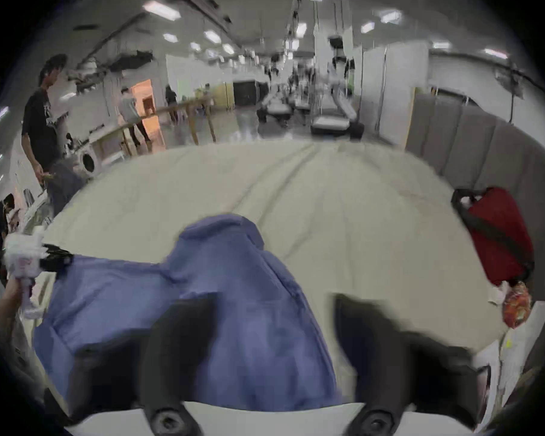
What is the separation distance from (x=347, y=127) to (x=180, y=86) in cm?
668.3

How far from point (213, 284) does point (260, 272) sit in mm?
54

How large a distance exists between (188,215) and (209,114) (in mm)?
2153

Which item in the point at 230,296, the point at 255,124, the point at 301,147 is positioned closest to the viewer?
the point at 230,296

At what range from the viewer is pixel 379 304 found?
0.187 m

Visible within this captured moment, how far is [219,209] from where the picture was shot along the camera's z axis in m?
0.363

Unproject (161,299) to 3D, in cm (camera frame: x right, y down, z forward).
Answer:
(-12.8, 9.2, 15.4)

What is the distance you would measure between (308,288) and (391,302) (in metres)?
0.127

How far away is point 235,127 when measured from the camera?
10.642 feet

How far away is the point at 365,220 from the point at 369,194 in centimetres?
10.8

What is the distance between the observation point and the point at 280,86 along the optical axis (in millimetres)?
2767

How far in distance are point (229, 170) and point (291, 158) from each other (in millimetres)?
213

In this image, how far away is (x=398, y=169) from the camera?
0.491 metres

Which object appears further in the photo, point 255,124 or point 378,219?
point 255,124

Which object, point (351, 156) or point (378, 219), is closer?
point (378, 219)

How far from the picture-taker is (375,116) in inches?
93.15

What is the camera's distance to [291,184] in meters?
0.428

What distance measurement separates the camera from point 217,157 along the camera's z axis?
0.626 meters

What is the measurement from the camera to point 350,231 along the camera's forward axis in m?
0.293

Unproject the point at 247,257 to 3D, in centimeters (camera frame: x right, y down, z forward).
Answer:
(-2.9, 4.7, 19.4)

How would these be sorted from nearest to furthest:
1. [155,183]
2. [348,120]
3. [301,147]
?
[155,183] → [301,147] → [348,120]

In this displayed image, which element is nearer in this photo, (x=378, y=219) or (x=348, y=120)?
(x=378, y=219)

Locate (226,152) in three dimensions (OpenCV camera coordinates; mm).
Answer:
(-191, -270, 657)
